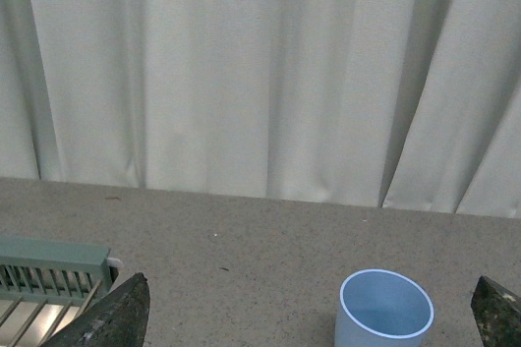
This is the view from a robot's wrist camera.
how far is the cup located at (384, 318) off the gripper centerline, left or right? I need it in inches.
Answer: Estimate: 4.0 inches right.
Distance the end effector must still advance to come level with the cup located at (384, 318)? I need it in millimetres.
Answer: Approx. 202 millimetres.
